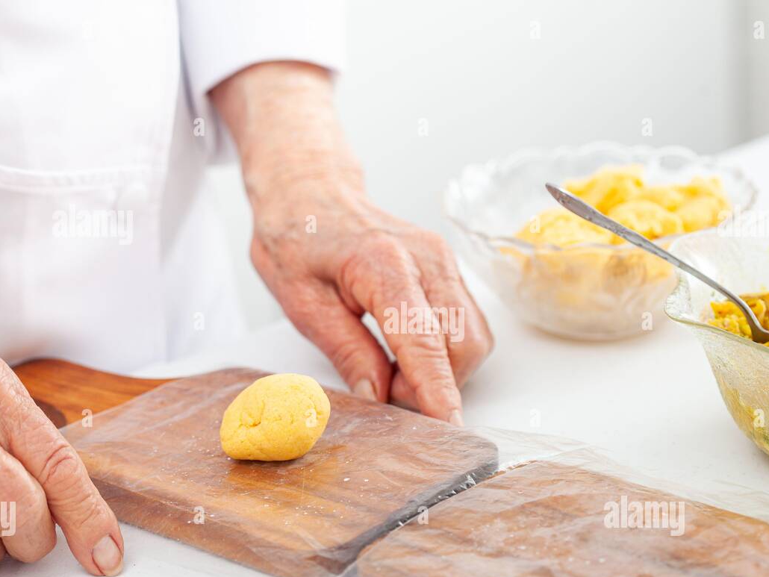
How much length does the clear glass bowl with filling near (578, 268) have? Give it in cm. 18.9
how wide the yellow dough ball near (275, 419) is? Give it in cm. 4.5
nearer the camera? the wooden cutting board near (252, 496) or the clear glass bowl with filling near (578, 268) wooden cutting board
